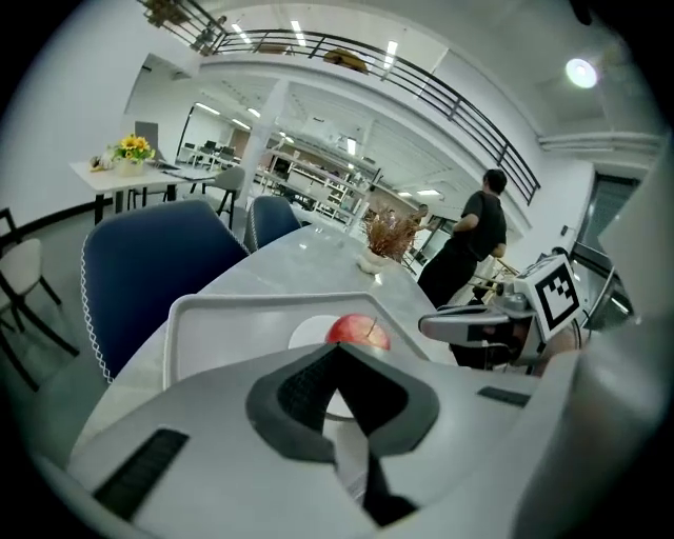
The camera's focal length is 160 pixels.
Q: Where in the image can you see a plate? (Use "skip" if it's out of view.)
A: (303,335)
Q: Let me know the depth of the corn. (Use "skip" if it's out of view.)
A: skip
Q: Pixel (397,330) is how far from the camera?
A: Somewhere near 32.5 centimeters.
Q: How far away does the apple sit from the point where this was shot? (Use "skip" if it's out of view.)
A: The depth is 17.2 centimeters.
